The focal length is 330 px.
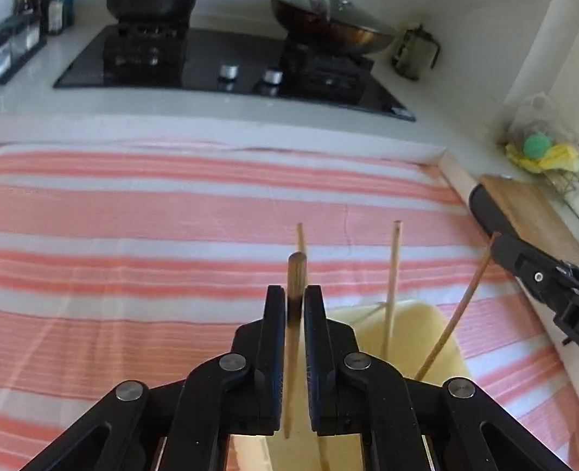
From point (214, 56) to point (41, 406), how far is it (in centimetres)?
70.5

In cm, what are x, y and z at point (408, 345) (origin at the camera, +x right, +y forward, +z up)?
(9.5, 24.9, -9.0)

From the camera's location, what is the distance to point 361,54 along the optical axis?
2.235ft

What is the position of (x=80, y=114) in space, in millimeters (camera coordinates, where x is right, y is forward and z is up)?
(-316, 409, 175)

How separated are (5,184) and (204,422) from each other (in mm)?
484

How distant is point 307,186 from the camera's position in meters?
0.512

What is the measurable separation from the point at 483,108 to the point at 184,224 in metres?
0.824

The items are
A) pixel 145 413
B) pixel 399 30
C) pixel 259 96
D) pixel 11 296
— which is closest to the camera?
pixel 145 413

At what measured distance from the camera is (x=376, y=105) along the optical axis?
0.681 metres

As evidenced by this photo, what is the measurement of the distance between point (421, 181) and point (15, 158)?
0.725 m

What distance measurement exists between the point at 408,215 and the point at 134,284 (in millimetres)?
424

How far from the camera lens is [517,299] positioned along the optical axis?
46.6 cm

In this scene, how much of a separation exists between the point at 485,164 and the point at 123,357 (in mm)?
763

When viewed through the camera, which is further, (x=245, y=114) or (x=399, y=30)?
(x=399, y=30)

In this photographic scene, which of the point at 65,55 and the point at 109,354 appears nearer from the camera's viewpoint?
the point at 109,354

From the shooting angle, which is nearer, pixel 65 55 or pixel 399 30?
pixel 65 55

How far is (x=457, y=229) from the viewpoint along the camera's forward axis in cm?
54.6

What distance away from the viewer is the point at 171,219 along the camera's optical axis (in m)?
0.397

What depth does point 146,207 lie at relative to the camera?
15.66 inches

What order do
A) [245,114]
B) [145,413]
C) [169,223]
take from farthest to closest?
1. [245,114]
2. [169,223]
3. [145,413]

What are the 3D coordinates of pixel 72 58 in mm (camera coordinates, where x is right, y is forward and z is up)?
(-462, 525, 362)

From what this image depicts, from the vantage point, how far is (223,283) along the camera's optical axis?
14.13 inches

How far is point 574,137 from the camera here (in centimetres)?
63.2
